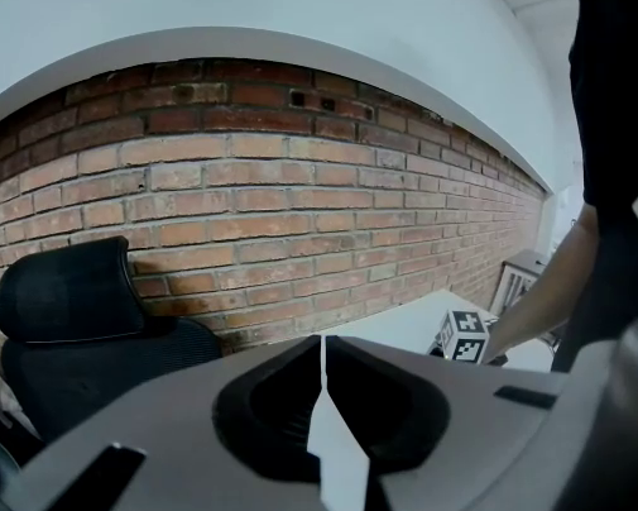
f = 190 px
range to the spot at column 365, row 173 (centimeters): 48.2
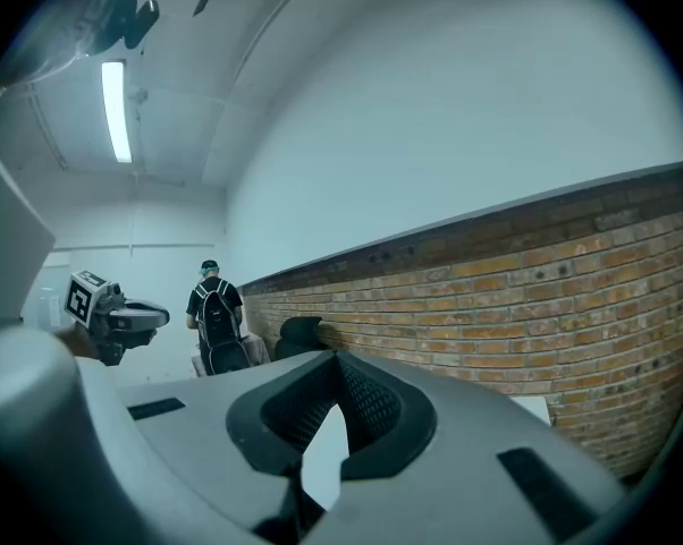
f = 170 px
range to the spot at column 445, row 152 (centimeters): 42.8
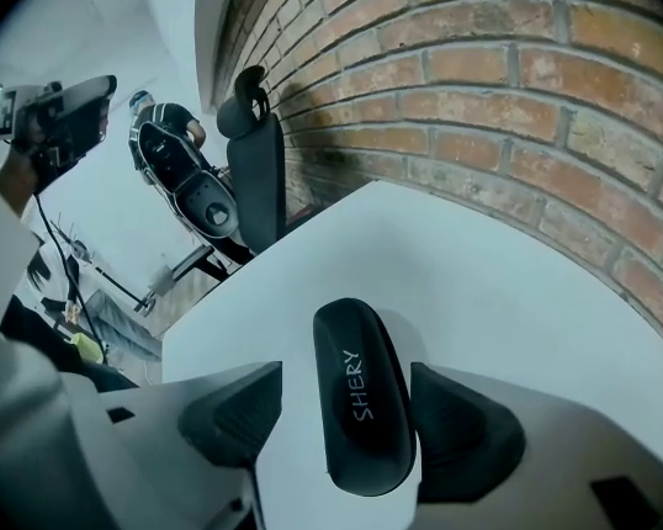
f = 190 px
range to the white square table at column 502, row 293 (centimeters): 16.9
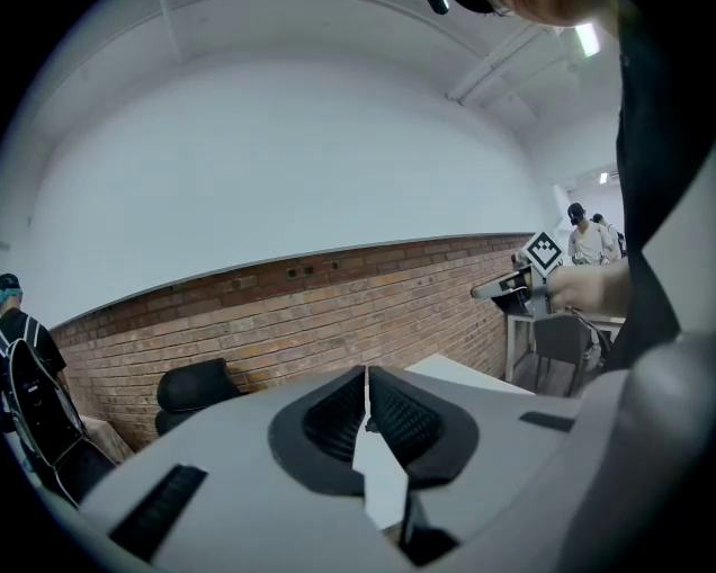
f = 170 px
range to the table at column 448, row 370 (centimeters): 77.8
